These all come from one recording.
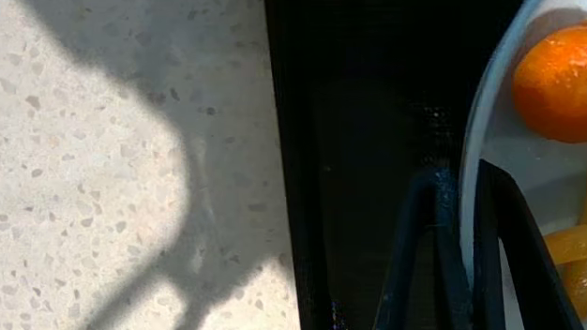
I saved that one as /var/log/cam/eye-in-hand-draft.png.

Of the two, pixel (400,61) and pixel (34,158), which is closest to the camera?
Pixel (400,61)

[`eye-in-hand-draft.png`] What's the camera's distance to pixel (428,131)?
5.9 inches

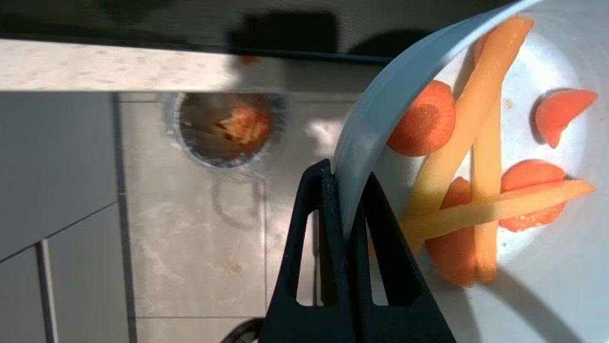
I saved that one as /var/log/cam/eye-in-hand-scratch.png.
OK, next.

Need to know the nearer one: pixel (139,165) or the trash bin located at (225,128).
The trash bin located at (225,128)

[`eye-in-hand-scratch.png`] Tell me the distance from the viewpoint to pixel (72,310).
31.5 inches

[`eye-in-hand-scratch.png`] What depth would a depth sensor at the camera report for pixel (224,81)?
11.6 inches

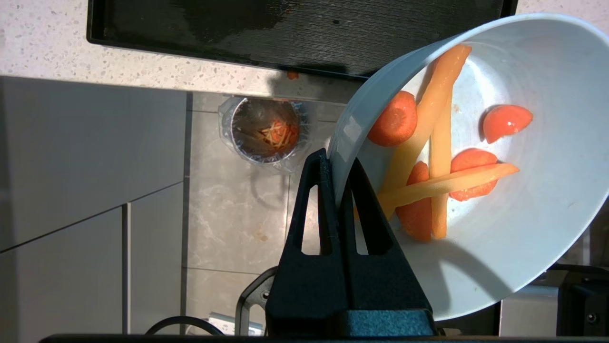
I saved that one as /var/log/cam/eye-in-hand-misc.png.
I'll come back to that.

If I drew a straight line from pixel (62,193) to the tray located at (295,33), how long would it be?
19.8 inches

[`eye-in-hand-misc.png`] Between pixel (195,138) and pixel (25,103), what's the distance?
26.8 inches

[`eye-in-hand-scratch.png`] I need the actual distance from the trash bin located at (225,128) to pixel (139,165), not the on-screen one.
12.7 inches

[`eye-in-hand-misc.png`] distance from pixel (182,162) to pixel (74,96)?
19.8 inches

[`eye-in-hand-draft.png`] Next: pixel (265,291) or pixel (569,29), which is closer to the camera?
Pixel (569,29)

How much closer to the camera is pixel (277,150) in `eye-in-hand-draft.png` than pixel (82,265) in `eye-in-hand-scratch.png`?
27.0 inches

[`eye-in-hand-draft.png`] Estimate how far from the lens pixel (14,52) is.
6.9 inches

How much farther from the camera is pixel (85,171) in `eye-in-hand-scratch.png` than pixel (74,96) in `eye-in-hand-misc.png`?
13.2 inches

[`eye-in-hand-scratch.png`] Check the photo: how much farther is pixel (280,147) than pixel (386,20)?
22.9 inches

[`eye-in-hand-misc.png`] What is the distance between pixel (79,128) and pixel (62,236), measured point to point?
7.6 inches

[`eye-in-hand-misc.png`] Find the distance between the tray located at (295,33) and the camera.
10.9 inches

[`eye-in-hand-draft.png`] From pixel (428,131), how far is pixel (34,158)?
4.3 inches

